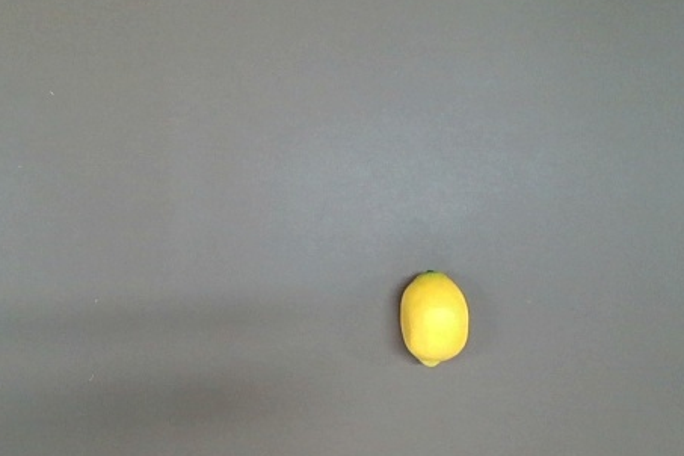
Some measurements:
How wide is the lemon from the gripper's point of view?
About 6.6 centimeters
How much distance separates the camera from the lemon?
About 54.6 centimeters
